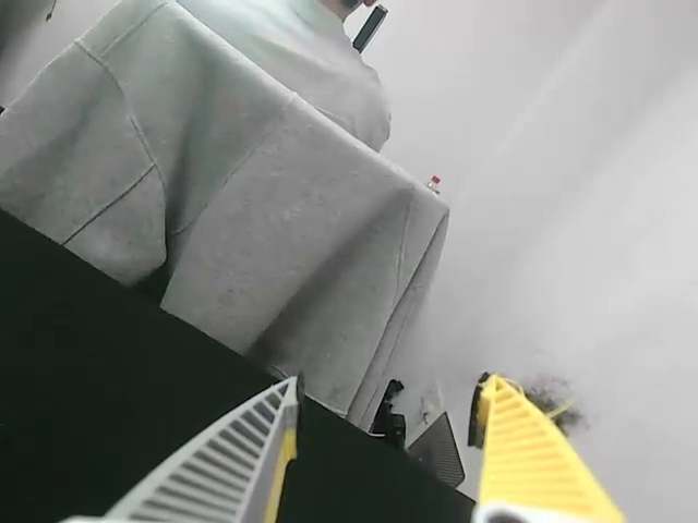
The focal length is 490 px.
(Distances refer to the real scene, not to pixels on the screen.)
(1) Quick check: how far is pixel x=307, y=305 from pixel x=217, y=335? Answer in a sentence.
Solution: The vector from pixel x=307, y=305 to pixel x=217, y=335 has a length of 0.134 m.
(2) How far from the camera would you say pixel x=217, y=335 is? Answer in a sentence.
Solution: From the lens, pixel x=217, y=335 is about 0.618 m away.
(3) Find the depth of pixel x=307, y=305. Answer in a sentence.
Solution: The z-distance from the camera to pixel x=307, y=305 is 0.694 m.
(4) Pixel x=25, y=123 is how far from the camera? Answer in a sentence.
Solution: The distance between the lens and pixel x=25, y=123 is 0.536 m.
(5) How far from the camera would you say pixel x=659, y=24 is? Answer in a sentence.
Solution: By my estimate, pixel x=659, y=24 is 1.608 m from the camera.
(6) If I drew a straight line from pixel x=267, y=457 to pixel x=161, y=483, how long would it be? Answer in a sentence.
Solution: Measured in 3D, the distance from pixel x=267, y=457 to pixel x=161, y=483 is 0.022 m.
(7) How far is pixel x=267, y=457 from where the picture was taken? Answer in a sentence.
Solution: By my estimate, pixel x=267, y=457 is 0.098 m from the camera.
